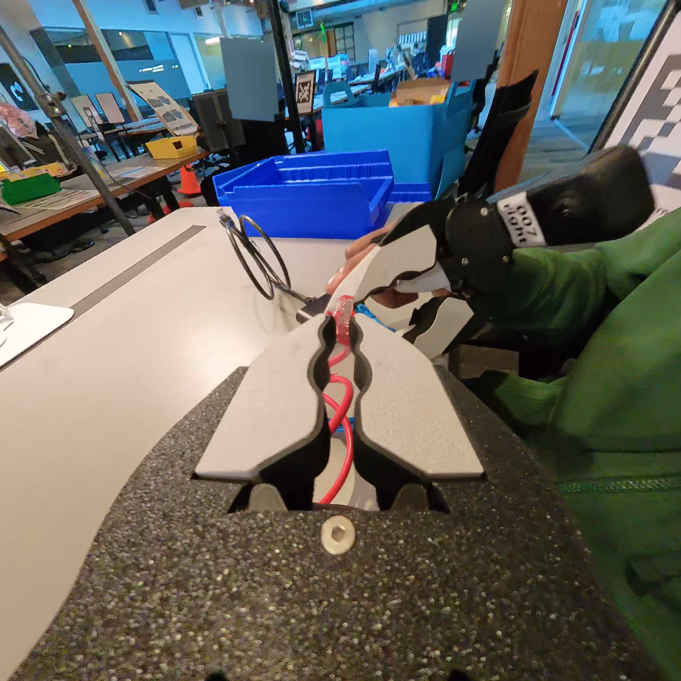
Q1. Which of these is closer to the viewer: the surface at x=51, y=142 or the surface at x=238, y=162?
A1. Looking at the surface at x=51, y=142 and the surface at x=238, y=162, the camera sits closer to the surface at x=238, y=162.

Q2. What's the camera's distance to the surface at x=268, y=427? No need to be exact.
A2. The surface at x=268, y=427 is at a depth of 7cm.

Q3. What's the straight distance from the surface at x=530, y=183 over to the surface at x=268, y=427? No need to be exact.
A3. The distance of the surface at x=530, y=183 from the surface at x=268, y=427 is about 22cm.

Q4. For this image, is the surface at x=61, y=490 less than 17cm away from the camera? (Y/N)
A4. N

Q5. camera to the surface at x=530, y=183 distance pls
No need to be exact.
A5. The distance between the lens and the surface at x=530, y=183 is 19cm.

Q6. Of the surface at x=520, y=37 and the surface at x=211, y=102, is the latter farther from the camera? (Y/N)
A6. Y

